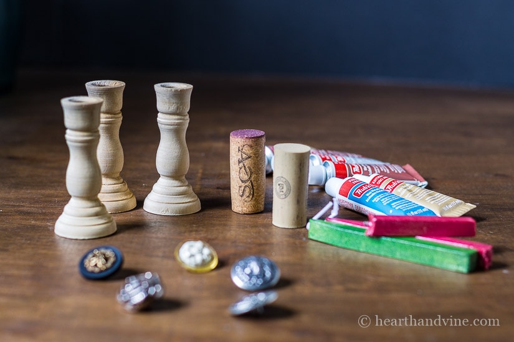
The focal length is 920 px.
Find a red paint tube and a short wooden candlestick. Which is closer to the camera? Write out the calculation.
Red paint tube: pixel (365, 170), depth ≈ 54.6 cm
Short wooden candlestick: pixel (83, 173), depth ≈ 45.6 cm
Compare the depths: 45.6 < 54.6
Closer: short wooden candlestick
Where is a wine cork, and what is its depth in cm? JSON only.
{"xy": [290, 185], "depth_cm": 47.2}
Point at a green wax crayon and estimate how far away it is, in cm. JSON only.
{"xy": [394, 247], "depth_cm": 44.8}
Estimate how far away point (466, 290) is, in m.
0.422
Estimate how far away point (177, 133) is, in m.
0.486
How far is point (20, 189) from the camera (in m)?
0.547
